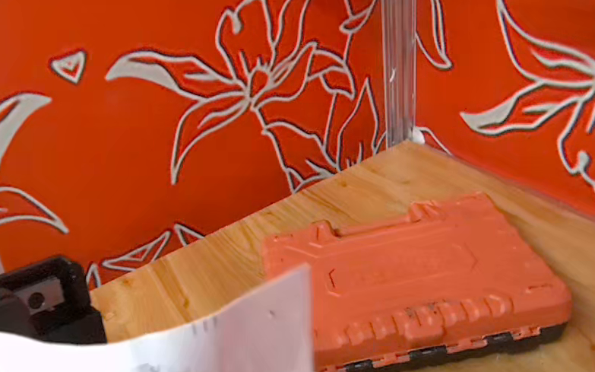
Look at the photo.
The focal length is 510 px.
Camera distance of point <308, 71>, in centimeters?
81.2 centimeters or so.
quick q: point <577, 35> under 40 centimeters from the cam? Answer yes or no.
No
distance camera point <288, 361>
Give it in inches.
Roughly 3.9 inches from the viewpoint.
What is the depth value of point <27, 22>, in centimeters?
58.0 centimeters, roughly.
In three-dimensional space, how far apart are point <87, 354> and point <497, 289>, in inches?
Just about 18.4 inches.
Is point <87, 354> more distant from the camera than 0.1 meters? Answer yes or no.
No
